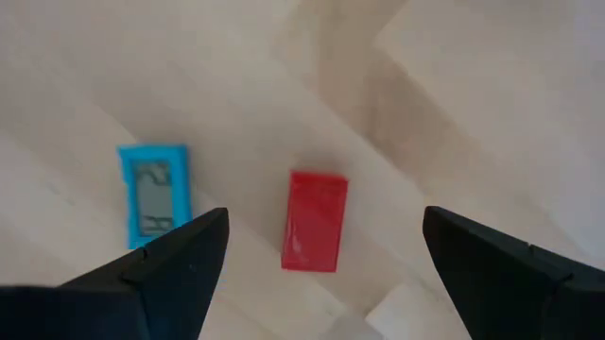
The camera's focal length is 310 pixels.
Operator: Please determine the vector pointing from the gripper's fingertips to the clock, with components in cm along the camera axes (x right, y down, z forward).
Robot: (-9.7, -2.1, 7.1)
